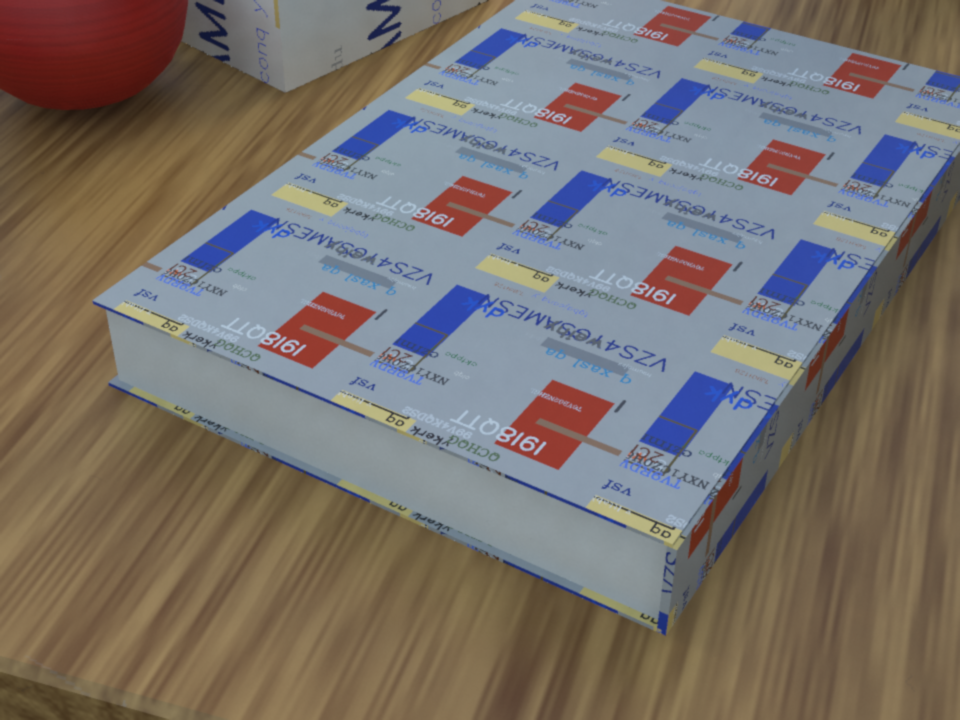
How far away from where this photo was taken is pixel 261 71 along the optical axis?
453mm

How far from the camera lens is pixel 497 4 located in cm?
50.2

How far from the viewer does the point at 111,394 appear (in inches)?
13.25

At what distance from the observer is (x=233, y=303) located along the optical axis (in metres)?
0.32

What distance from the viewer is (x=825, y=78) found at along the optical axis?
409 millimetres

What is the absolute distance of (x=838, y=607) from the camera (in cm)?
28.7

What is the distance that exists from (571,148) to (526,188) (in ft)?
0.08

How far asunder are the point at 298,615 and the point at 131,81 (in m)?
0.20

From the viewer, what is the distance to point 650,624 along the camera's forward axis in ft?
0.93

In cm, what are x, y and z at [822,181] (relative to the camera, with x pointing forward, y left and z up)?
(36.6, -8.6, 4.5)

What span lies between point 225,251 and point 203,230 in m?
0.01

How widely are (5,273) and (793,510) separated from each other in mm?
206

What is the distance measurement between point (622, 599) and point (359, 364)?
7.3cm

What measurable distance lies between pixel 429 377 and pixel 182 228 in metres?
0.12

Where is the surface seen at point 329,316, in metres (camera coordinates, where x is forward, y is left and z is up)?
(0.320, 0.033, 0.010)

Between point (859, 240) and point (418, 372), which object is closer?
point (418, 372)

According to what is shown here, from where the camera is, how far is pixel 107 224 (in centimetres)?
39.3

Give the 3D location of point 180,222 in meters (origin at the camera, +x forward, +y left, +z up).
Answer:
(0.394, 0.081, 0.037)

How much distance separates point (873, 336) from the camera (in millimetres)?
356
